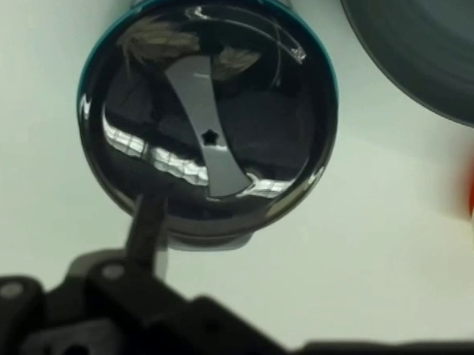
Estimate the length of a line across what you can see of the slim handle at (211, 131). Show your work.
Actual span ~ 6.6 cm
Edges: (184, 57), (234, 195)
Span in the image = sqrt((234 - 184)**2 + (195 - 57)**2) = 147 px
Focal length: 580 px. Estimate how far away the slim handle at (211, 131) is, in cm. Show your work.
Depth = focal length * actual span / span in the image = 580 * 6.6 / 147 = 26.0 cm
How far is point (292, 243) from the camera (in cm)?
39.7
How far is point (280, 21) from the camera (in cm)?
23.4
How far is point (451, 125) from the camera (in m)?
0.36
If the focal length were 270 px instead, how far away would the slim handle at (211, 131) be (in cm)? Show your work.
Depth = focal length * actual span / span in the image = 270 * 6.6 / 147 = 12.1 cm
